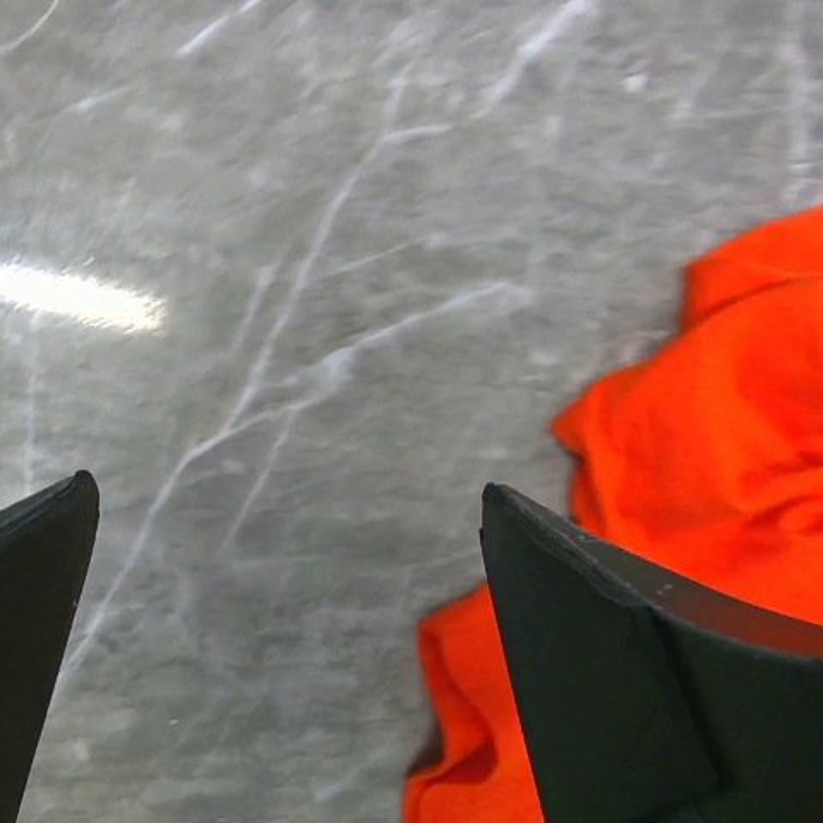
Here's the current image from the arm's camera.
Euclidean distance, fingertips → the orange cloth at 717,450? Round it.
approx. 21 centimetres
